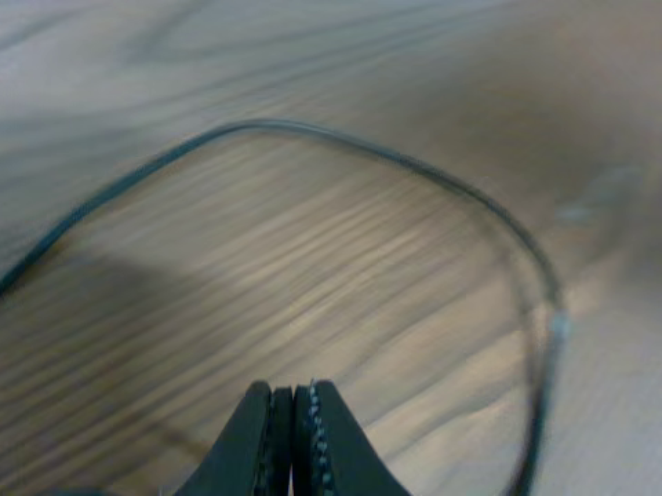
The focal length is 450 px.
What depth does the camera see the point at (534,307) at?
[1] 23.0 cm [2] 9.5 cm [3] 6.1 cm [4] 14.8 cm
[1]
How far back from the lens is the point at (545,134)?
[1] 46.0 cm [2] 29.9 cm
[2]
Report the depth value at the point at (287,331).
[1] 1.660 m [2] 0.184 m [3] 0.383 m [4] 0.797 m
[2]
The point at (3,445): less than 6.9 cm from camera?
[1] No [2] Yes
[1]
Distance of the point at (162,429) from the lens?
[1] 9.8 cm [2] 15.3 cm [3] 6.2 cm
[2]
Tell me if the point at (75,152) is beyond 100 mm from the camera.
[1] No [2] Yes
[2]
